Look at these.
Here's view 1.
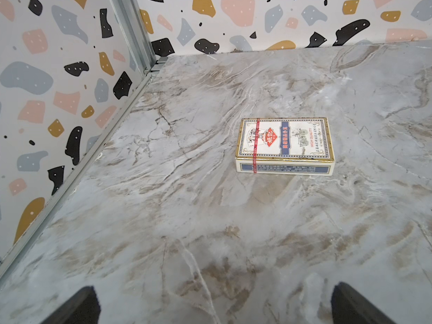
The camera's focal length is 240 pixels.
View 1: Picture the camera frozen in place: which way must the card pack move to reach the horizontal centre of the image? left
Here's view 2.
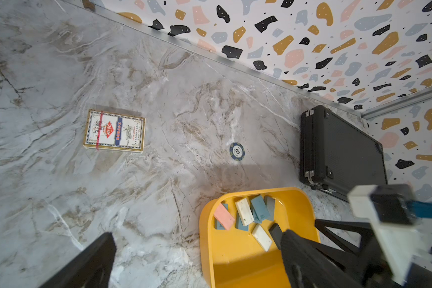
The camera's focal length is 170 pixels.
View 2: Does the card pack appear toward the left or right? left
